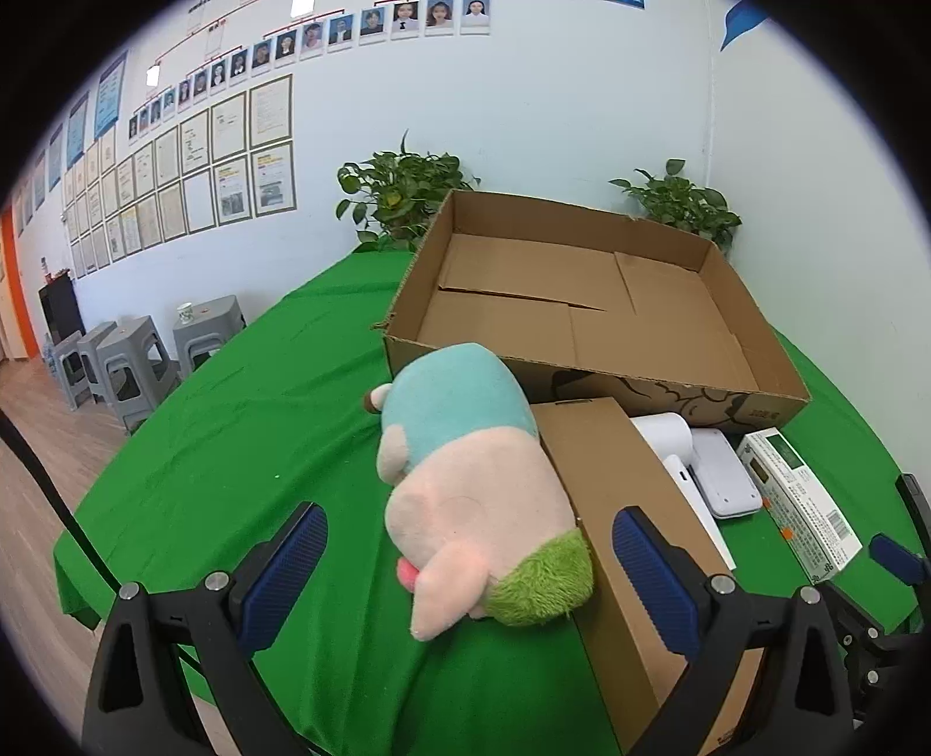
- What's the plush toy's width, in inches?
- That'd be about 3.4 in.
- Compare the depth of the long brown carton and the green tablecloth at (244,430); which is closer to the camera?
- The long brown carton, by the look of it.
- distance from camera to the plush toy, in inches?
- Close to 6.1 in.
